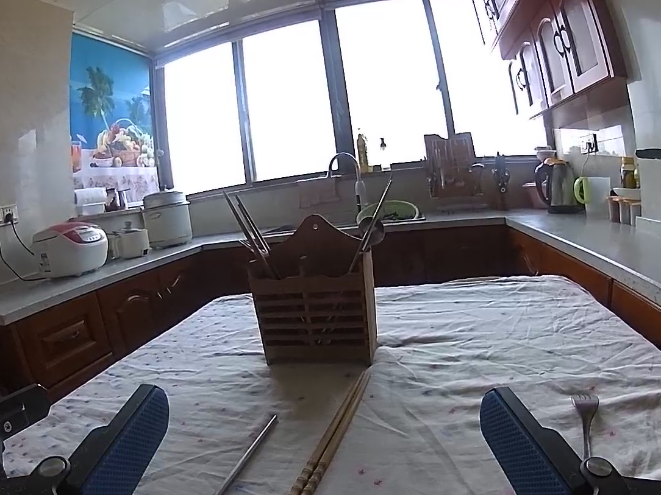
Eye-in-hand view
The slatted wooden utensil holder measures 15.2 cm across.
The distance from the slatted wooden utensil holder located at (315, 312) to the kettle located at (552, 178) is 145.7 cm.
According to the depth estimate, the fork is 26.4 cm from the camera.
